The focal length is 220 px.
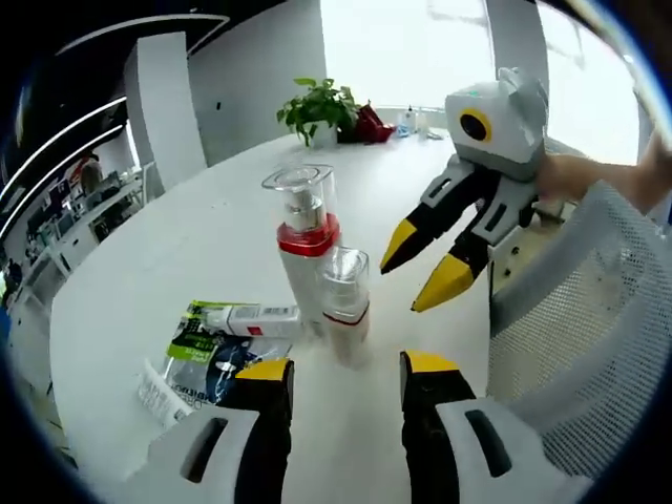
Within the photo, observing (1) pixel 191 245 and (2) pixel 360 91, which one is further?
(2) pixel 360 91

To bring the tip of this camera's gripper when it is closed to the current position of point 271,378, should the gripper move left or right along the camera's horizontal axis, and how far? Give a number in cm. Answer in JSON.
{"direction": "left", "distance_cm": 2.7}

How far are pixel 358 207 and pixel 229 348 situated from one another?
346mm

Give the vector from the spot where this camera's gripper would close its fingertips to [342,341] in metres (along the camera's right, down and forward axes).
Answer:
(0.004, 0.019, 0.038)

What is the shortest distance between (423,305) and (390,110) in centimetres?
243.7

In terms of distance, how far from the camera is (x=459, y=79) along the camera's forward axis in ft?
4.84

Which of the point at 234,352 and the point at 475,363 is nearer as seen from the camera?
the point at 475,363

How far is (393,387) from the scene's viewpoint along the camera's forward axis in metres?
0.17

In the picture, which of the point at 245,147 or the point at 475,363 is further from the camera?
the point at 245,147

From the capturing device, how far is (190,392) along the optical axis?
0.521ft

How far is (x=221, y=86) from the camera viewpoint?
7.134 ft

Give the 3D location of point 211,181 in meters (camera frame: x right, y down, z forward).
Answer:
(-0.521, -0.286, 0.759)

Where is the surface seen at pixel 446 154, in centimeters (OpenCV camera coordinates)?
(44.5, -40.6, 79.4)

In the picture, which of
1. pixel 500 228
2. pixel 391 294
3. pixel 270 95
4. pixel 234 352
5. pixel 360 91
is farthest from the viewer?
pixel 270 95

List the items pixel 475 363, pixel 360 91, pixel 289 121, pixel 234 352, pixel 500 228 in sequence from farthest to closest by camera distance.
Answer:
pixel 360 91, pixel 289 121, pixel 234 352, pixel 475 363, pixel 500 228

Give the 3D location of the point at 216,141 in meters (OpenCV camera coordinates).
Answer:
(-1.931, -1.725, 2.772)

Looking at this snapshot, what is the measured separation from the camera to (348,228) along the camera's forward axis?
1.260 feet

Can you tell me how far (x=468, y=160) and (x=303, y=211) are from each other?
0.15m

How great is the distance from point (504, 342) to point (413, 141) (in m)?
1.10

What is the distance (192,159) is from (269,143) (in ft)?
5.94

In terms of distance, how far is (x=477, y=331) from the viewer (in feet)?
0.67

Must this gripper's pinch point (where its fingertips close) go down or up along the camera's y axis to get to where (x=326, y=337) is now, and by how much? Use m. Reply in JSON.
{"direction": "down", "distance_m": 0.032}

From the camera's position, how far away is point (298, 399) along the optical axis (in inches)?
6.67

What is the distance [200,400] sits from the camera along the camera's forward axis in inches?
6.02

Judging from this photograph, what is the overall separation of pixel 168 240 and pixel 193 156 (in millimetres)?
2665

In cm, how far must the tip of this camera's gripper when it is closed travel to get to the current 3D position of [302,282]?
5.2

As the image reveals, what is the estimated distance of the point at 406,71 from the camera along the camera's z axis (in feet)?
5.39
